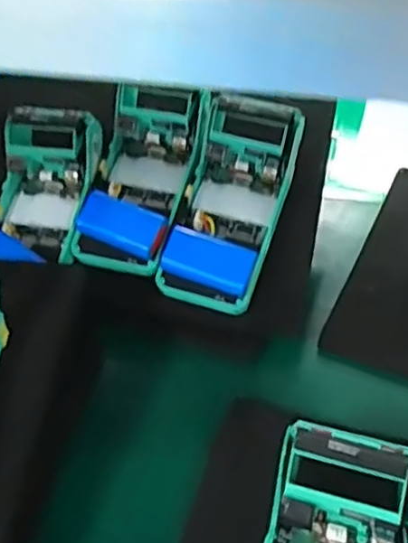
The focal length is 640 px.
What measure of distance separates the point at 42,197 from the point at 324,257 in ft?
0.82

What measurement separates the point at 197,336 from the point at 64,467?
5.27 inches

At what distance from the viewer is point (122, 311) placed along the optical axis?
1.447 ft

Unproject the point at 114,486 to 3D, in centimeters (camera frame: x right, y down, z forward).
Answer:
(-5.7, 13.7, 41.8)

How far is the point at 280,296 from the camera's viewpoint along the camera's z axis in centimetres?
51.1

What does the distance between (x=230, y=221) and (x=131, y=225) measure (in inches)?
3.13

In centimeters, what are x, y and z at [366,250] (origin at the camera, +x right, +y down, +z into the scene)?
(14.3, -1.8, 56.6)

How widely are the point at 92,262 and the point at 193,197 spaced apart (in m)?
0.10

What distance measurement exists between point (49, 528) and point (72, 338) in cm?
11.1

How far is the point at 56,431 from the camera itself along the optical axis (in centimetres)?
39.6

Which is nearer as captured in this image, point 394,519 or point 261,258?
point 394,519

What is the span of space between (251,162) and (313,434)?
24.2cm

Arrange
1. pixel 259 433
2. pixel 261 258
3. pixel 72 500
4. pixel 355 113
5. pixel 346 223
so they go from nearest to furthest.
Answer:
1. pixel 72 500
2. pixel 259 433
3. pixel 261 258
4. pixel 346 223
5. pixel 355 113

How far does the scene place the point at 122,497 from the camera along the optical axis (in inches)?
16.47

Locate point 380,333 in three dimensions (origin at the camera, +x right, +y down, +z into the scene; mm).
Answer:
(136, 48, 500)

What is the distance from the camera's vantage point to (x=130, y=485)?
424 millimetres

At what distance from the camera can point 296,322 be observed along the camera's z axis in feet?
1.68

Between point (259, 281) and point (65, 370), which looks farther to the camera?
point (259, 281)

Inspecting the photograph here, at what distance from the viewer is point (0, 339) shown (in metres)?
0.41

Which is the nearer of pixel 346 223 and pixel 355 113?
pixel 346 223

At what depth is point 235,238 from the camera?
509 millimetres

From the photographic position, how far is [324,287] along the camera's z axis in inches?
20.84

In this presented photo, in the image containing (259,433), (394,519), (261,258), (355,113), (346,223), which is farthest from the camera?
(355,113)
